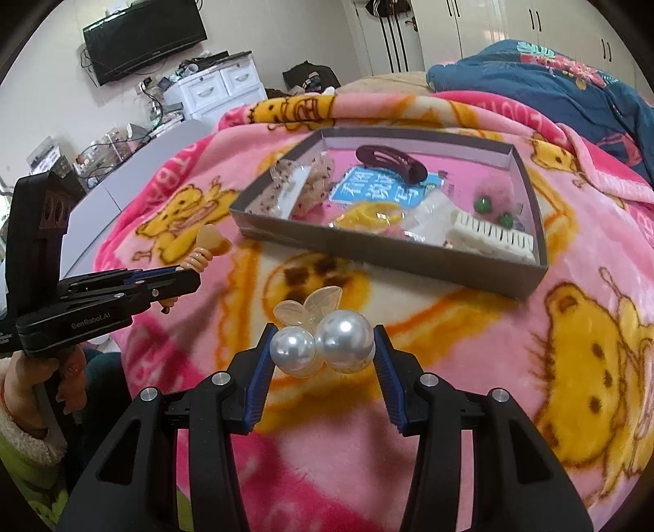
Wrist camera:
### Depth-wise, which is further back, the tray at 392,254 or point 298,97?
Point 298,97

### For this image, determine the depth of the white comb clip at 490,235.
Roughly 15.2 centimeters

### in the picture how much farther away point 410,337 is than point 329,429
Roughly 2.9 centimeters

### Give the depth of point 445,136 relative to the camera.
Roughly 28.4 centimeters

